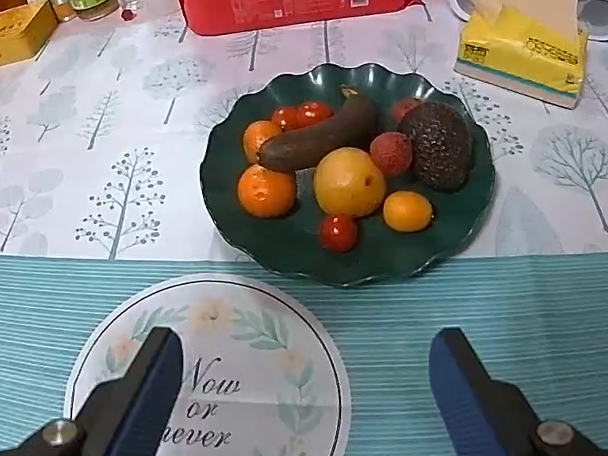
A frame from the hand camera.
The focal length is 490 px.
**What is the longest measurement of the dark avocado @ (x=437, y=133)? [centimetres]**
7.2cm

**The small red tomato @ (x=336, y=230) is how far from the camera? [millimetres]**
344mm

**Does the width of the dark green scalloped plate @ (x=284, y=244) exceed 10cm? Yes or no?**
Yes

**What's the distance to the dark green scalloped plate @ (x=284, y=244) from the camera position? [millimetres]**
359mm

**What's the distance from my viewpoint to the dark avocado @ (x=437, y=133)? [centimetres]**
35.1cm

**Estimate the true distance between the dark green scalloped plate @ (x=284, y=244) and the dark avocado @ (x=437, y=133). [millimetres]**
142mm

